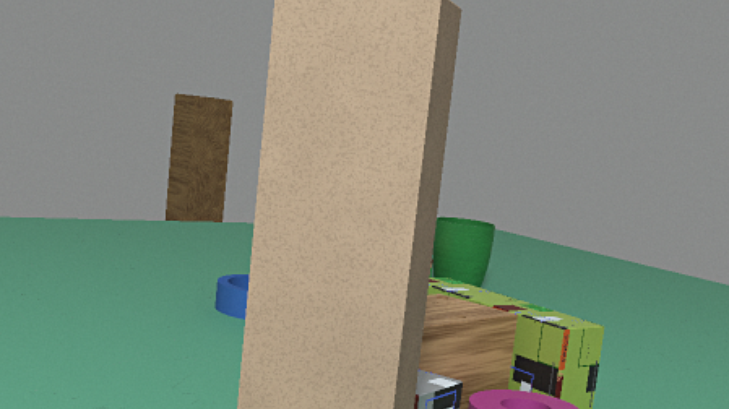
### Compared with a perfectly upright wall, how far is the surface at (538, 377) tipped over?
0°

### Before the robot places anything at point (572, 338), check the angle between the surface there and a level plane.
89°

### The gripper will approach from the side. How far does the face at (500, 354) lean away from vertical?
0°

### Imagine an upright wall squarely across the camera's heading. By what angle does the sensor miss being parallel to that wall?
6°

